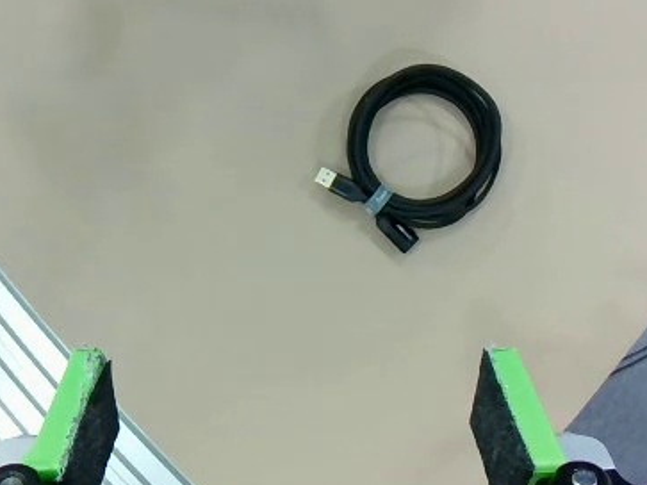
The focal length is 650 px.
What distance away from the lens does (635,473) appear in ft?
4.507

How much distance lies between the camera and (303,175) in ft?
1.580

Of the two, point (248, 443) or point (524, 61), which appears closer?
point (248, 443)

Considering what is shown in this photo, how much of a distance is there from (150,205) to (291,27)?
0.592 ft

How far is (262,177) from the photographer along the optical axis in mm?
480

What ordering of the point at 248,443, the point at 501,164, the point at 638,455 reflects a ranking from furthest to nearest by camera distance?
the point at 638,455, the point at 501,164, the point at 248,443

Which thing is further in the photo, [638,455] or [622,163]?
[638,455]

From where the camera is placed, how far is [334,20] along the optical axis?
19.65 inches

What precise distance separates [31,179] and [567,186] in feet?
1.398

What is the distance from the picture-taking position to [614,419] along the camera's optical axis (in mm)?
1388

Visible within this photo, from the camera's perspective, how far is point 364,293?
0.472 metres

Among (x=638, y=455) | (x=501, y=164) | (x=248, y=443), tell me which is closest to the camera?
(x=248, y=443)

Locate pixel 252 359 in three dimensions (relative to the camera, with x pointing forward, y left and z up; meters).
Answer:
(0.463, 0.051, -0.085)

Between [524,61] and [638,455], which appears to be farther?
[638,455]

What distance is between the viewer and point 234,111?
0.486 metres

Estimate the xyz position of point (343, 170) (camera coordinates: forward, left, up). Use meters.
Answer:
(0.483, -0.015, 0.054)

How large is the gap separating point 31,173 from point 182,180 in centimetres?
12.6

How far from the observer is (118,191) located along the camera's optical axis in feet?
1.558

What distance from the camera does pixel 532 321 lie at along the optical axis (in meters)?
0.474

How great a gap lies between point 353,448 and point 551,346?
0.551ft

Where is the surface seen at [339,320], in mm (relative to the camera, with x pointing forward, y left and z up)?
(469, -12, -57)

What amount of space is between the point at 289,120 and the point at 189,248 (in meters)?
0.123

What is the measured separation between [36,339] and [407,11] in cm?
47.0
